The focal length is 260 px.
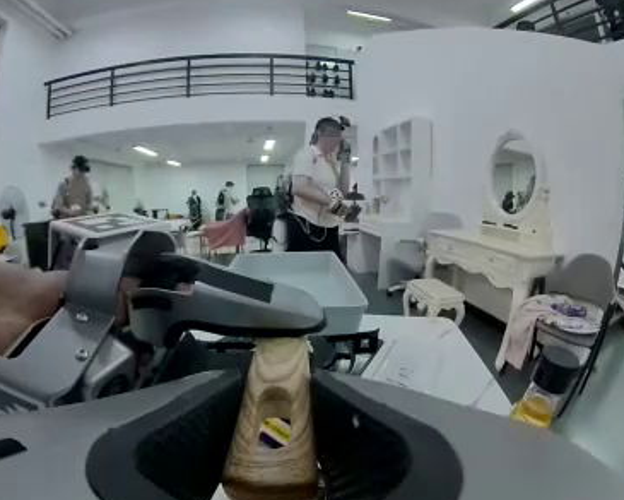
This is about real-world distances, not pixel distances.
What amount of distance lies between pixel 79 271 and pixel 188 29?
19.608 ft

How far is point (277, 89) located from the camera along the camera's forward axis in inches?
172.14

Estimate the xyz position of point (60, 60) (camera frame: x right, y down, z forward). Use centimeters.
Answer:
(-497.6, -397.4, 307.0)

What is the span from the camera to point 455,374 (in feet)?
1.459

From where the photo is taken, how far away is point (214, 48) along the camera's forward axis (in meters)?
3.917

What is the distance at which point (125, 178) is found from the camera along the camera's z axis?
5679mm

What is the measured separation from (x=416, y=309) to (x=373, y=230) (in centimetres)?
106.5

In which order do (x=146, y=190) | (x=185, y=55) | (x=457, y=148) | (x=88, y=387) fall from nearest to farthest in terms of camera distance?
(x=88, y=387) < (x=457, y=148) < (x=185, y=55) < (x=146, y=190)

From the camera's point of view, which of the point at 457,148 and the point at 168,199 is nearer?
the point at 457,148

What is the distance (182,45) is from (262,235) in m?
4.006

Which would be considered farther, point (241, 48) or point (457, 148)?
point (241, 48)

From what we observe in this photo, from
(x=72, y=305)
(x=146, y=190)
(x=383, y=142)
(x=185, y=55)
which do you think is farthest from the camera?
(x=146, y=190)

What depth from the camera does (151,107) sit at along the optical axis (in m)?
3.748

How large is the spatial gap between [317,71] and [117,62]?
12.926 feet

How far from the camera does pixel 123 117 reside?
3661mm

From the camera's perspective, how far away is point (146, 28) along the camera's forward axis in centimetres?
346.8

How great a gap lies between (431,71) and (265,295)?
339.2cm

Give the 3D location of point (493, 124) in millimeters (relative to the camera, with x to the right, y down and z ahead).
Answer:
(1560, -1043, 1886)

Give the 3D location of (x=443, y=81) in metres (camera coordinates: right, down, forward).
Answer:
(1.432, -1.748, 2.353)

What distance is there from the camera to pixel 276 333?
0.472ft

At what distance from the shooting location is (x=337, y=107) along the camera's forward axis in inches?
174.72

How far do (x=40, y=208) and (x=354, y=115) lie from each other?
21.180 ft
